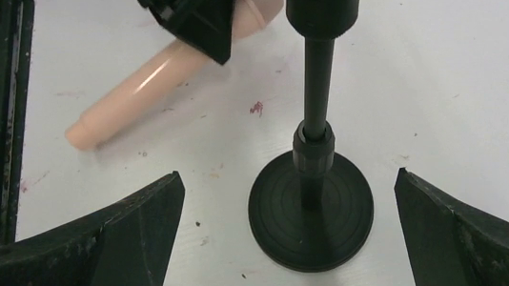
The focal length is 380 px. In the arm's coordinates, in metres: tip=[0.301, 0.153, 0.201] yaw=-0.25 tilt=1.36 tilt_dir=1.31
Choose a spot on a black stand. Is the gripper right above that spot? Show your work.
Black stand: at (311, 203)
Going straight down, the gripper lands at: (293, 259)
Error right in the image ≈ 0.015 m
Error up in the image ≈ 0.039 m
Image right, in the arm's axes = (cos(yaw), sin(yaw)) = (cos(-0.25), sin(-0.25)) = (0.969, -0.247)
Image up, in the arm's axes = (-sin(yaw), cos(yaw)) = (0.247, 0.969)
Move = error right · image right + error up · image up = 0.015 · (0.969, -0.247) + 0.039 · (0.247, 0.969) = (0.024, 0.034) m
Goal = tip + move = (0.301, 0.153) + (0.024, 0.034) = (0.325, 0.187) m
Distance to move = √(0.024² + 0.034²) = 0.042 m
Lined up (within 0.02 m)? 0.042 ≥ 0.02, so no
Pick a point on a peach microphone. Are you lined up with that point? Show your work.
Peach microphone: at (259, 2)
Going straight down, the gripper lands at: (293, 259)
Error right in the image ≈ -0.029 m
Error up in the image ≈ 0.206 m
Image right, in the arm's axes = (cos(yaw), sin(yaw)) = (cos(-0.25), sin(-0.25)) = (0.969, -0.247)
Image up, in the arm's axes = (-sin(yaw), cos(yaw)) = (0.247, 0.969)
Move = error right · image right + error up · image up = -0.029 · (0.969, -0.247) + 0.206 · (0.247, 0.969) = (0.023, 0.207) m
Goal = tip + move = (0.301, 0.153) + (0.023, 0.207) = (0.324, 0.360) m
Distance to move = √(0.023² + 0.207²) = 0.208 m
Lined up (within 0.02 m)? 0.208 ≥ 0.02, so no
